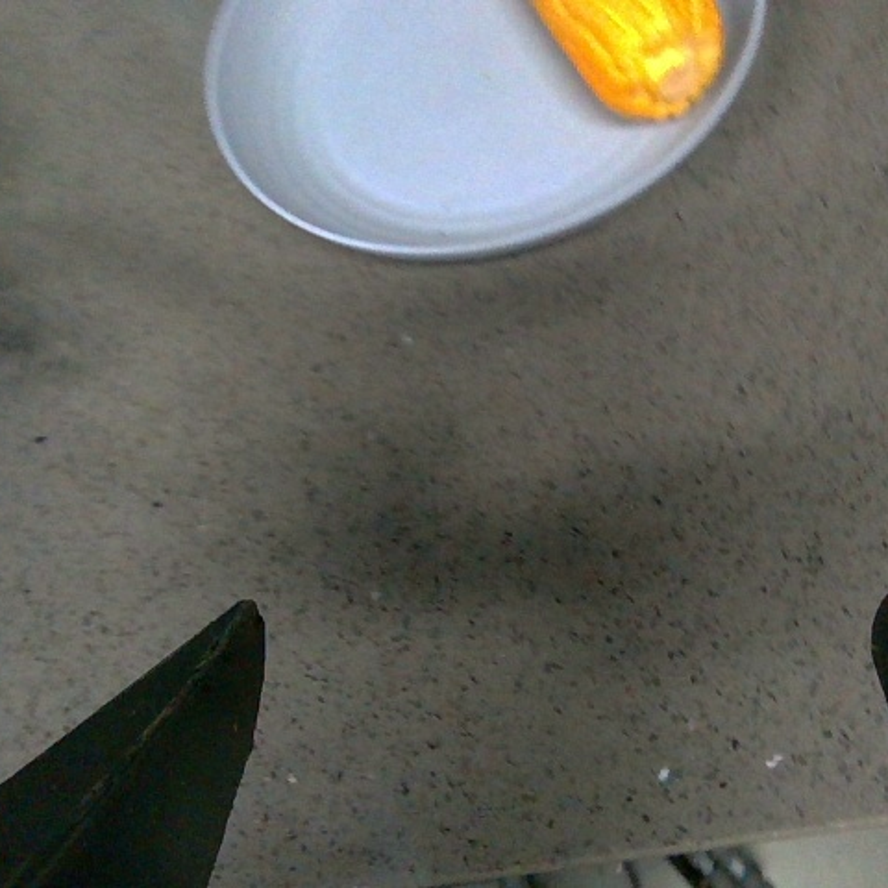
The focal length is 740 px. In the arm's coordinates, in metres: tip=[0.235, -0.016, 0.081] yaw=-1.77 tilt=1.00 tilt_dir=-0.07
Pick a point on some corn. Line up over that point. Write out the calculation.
Corn: at (635, 41)
Spot straight below the gripper: (619, 727)
Error right in the picture ~ 0.022 m
Error up in the picture ~ 0.211 m
Picture right, in the arm's axes = (cos(yaw), sin(yaw)) = (cos(-1.77), sin(-1.77)) = (-0.198, -0.980)
Picture up, in the arm's axes = (-sin(yaw), cos(yaw)) = (0.980, -0.198)
Move = error right * picture right + error up * picture up = 0.022 * (-0.198, -0.980) + 0.211 * (0.980, -0.198) = (0.202, -0.063) m
Goal = tip + move = (0.235, -0.016) + (0.202, -0.063) = (0.437, -0.079) m
Length of the move = sqrt(0.202**2 + (-0.063)**2) = 0.212 m
Lined up before moving (within 0.02 m)? 0.212 >= 0.02, so no
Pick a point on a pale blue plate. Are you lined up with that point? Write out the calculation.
Pale blue plate: at (450, 128)
Spot straight below the gripper: (619, 727)
Error right in the picture ~ -0.053 m
Error up in the picture ~ 0.228 m
Picture right, in the arm's axes = (cos(yaw), sin(yaw)) = (cos(-1.77), sin(-1.77)) = (-0.198, -0.980)
Picture up, in the arm's axes = (-sin(yaw), cos(yaw)) = (0.980, -0.198)
Move = error right * picture right + error up * picture up = -0.053 * (-0.198, -0.980) + 0.228 * (0.980, -0.198) = (0.234, 0.007) m
Goal = tip + move = (0.235, -0.016) + (0.234, 0.007) = (0.469, -0.009) m
Length of the move = sqrt(0.234**2 + 0.007**2) = 0.234 m
Lined up (within 0.02 m)? 0.234 >= 0.02, so no
